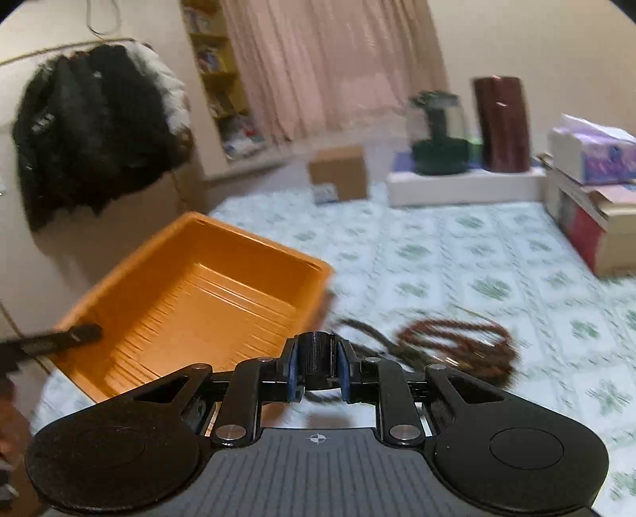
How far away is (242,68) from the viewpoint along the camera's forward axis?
1890mm

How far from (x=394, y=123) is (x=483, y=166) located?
148.7 centimetres

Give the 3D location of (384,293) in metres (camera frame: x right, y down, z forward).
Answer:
(0.082, 0.023, 0.355)

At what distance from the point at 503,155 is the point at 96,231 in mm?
1617

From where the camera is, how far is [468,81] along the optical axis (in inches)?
39.43

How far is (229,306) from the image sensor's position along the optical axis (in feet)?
1.14

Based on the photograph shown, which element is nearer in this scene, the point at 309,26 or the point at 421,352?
the point at 421,352

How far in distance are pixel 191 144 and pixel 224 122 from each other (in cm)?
90.2

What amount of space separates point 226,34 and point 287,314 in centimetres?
252.4

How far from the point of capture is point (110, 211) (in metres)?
1.22

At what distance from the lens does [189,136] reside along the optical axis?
46.28 inches

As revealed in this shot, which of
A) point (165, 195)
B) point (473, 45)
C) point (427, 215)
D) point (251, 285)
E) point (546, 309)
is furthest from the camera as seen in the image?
point (165, 195)

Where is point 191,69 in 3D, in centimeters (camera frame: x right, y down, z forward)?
(-81.2, -132.2, 145.3)

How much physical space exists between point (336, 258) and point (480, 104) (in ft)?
1.37

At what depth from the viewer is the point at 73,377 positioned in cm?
19.5

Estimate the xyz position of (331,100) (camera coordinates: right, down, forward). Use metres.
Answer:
(0.103, -1.255, 1.883)

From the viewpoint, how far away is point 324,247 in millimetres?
490

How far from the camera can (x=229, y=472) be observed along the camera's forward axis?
0.145ft

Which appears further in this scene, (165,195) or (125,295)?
(165,195)

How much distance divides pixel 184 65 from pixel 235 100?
701 millimetres

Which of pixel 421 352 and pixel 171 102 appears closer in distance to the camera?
pixel 421 352

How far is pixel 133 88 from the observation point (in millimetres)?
806

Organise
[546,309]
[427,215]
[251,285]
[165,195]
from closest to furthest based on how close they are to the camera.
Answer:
[546,309] → [251,285] → [427,215] → [165,195]
